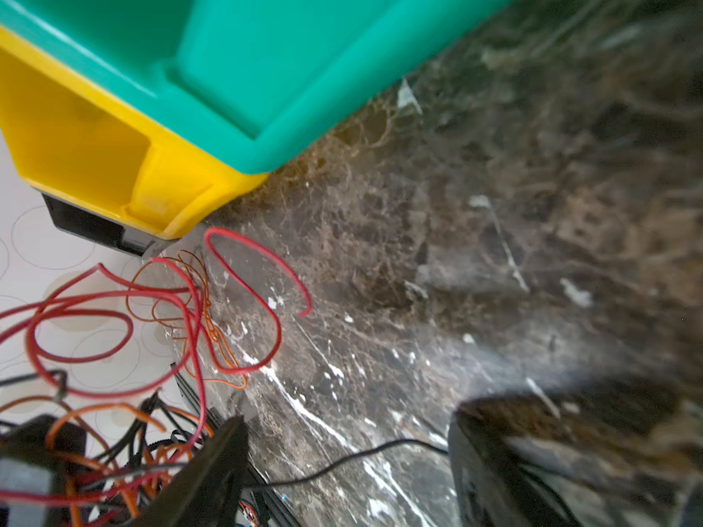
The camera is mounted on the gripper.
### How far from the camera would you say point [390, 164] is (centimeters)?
8.5 cm

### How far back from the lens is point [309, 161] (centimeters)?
11.1 cm

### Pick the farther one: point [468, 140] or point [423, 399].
point [423, 399]

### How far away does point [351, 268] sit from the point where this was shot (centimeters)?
11.1 cm

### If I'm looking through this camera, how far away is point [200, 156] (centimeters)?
7.7 cm

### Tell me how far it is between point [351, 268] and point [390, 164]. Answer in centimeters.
4.1 cm

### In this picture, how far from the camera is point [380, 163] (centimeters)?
8.8 cm

